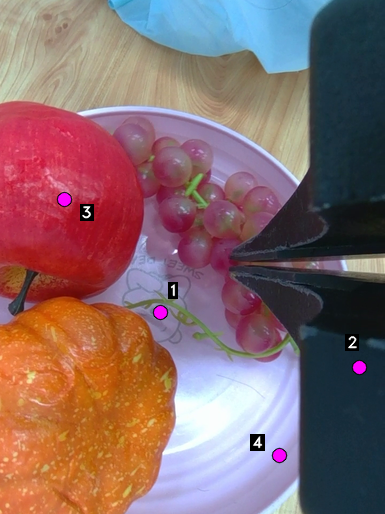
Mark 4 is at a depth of 15.9 cm.
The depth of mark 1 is 17.9 cm.
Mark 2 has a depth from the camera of 3.0 cm.
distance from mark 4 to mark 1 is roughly 8.8 cm
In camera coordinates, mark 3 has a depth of 10.7 cm.
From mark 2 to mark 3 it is 9.8 cm.
